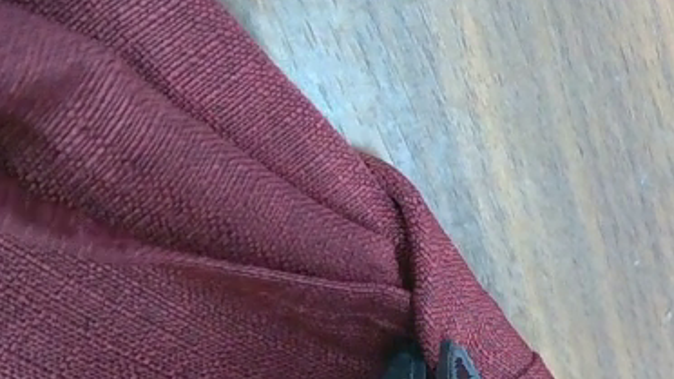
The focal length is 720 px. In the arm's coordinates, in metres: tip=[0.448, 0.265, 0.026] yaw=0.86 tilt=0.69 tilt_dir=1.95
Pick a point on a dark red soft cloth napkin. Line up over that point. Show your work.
Dark red soft cloth napkin: at (124, 262)
Going straight down, the gripper lands at: (412, 340)
Gap right in the image ≈ -0.057 m
Gap up in the image ≈ 0.028 m
Image right, in the arm's axes = (cos(yaw), sin(yaw)) = (cos(0.86), sin(0.86)) = (0.652, 0.758)
Image up, in the arm's axes = (-sin(yaw), cos(yaw)) = (-0.758, 0.652)
Move = gap right · image right + gap up · image up = -0.057 · (0.652, 0.758) + 0.028 · (-0.758, 0.652) = (-0.058, -0.025) m
New position = tip + move = (0.448, 0.265) + (-0.058, -0.025) = (0.390, 0.240) m
Length of the move = √((-0.058)² + (-0.025)²) = 0.063 m
Already lined up (within 0.02 m)? 0.063 ≥ 0.02, so no
